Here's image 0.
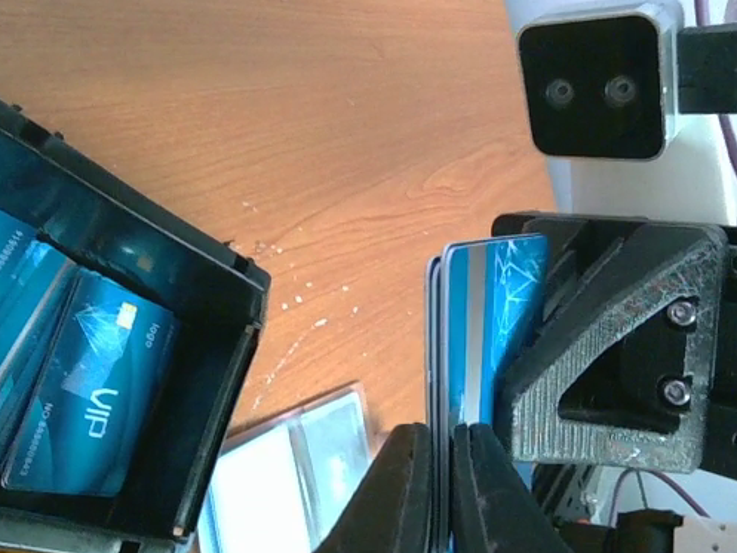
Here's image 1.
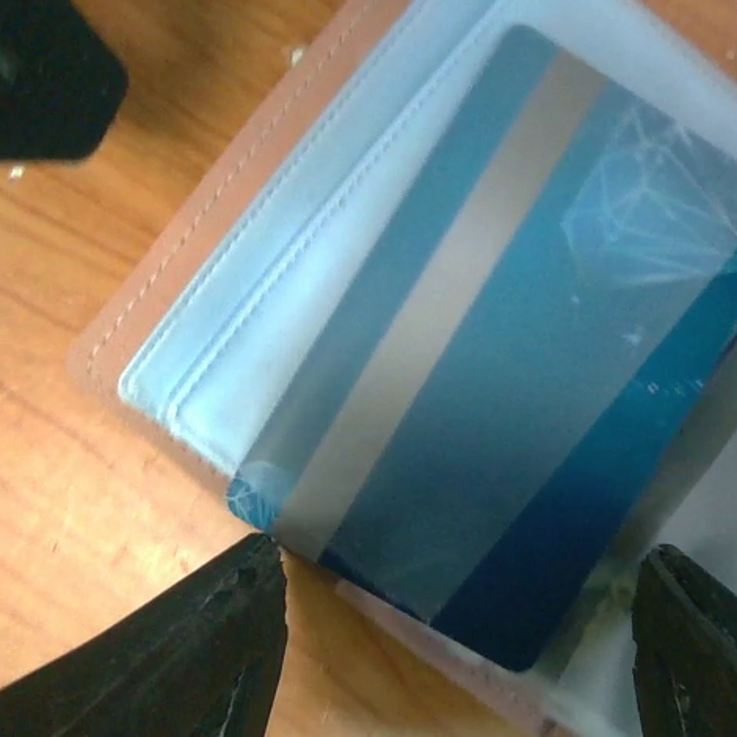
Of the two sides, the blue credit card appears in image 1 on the right.
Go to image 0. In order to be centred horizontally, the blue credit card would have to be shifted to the right.
